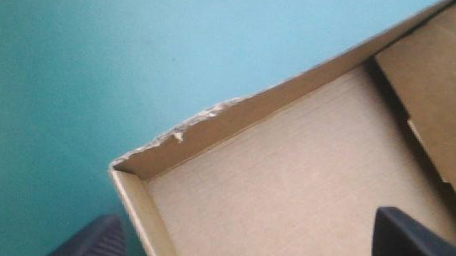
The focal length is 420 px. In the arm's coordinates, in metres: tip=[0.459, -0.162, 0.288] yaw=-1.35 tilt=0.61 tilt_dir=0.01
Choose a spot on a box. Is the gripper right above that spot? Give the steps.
Box: pixel (252, 201)
Going straight down, the gripper lands at: (213, 233)
Error right in the picture: about 0.029 m
Error up in the picture: about 0.022 m
Picture right, in the arm's axes = (cos(yaw), sin(yaw)) = (cos(-1.35), sin(-1.35)) = (0.219, -0.976)
Picture up, in the arm's axes = (-sin(yaw), cos(yaw)) = (0.976, 0.219)
Move = error right * picture right + error up * picture up = 0.029 * (0.219, -0.976) + 0.022 * (0.976, 0.219) = (0.028, -0.023) m
Target = tip + move = (0.459, -0.162) + (0.028, -0.023) = (0.487, -0.185) m
Length of the move = sqrt(0.028^2 + (-0.023)^2) = 0.036 m
Lined up (within 0.02 m)? 0.036 >= 0.02, so no
